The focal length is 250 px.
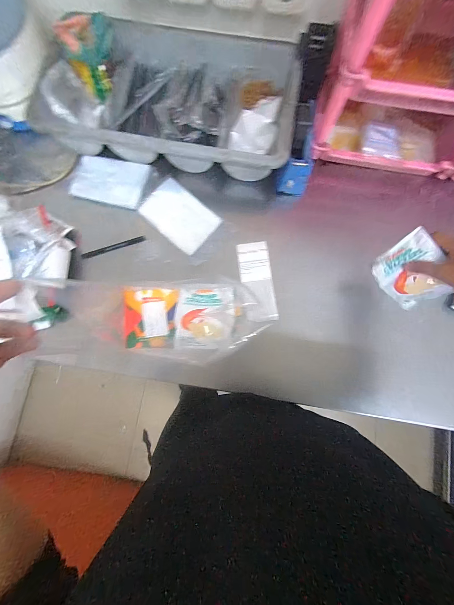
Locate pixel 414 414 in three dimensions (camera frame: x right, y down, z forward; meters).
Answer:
(0.398, 0.240, 0.524)

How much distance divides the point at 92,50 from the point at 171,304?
50.8cm

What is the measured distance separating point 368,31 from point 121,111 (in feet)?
1.435

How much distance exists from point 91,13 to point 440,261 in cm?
76.9

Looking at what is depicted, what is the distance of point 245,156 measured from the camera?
46.9 centimetres

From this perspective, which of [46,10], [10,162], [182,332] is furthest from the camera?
[10,162]

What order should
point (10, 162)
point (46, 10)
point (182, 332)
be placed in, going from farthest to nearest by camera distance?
point (10, 162), point (46, 10), point (182, 332)

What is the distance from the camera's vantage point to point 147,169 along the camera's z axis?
539mm

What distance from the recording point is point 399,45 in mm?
423

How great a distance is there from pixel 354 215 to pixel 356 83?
15.03 inches

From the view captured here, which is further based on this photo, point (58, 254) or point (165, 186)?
point (165, 186)

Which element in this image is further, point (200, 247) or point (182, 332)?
point (200, 247)

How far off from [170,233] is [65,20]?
0.419 metres

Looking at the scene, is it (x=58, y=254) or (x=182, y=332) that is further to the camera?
(x=58, y=254)

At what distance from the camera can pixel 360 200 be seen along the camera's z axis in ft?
2.250

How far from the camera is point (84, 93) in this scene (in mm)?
506

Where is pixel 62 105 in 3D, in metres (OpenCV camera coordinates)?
(-0.311, -0.369, 0.476)

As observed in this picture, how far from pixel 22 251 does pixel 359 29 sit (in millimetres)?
603

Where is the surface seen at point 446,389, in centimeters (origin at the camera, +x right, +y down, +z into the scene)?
(43.4, 17.3, 48.6)

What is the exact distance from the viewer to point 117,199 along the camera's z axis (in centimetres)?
52.5

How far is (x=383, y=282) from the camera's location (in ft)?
1.423

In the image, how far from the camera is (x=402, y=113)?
537 mm

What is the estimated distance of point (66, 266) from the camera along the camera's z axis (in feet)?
1.589
